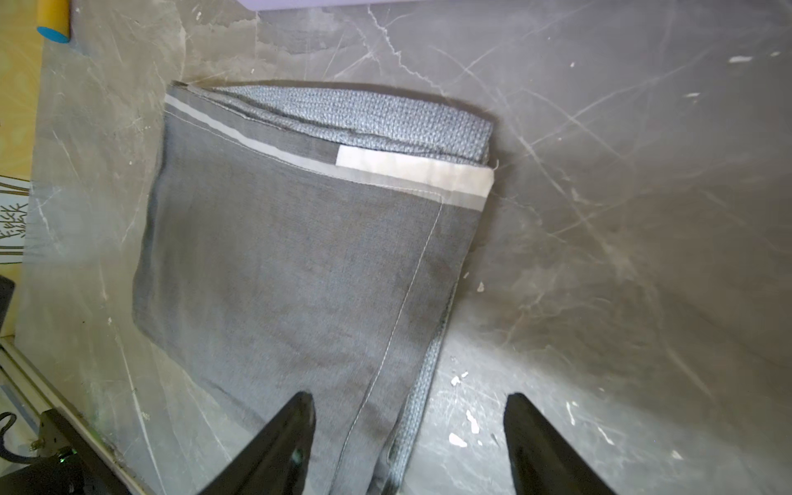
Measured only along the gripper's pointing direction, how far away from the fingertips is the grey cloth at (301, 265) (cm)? 9.0 centimeters ahead.
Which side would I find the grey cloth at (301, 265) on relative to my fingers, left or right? Confirmed: left.
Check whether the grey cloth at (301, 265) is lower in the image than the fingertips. No.
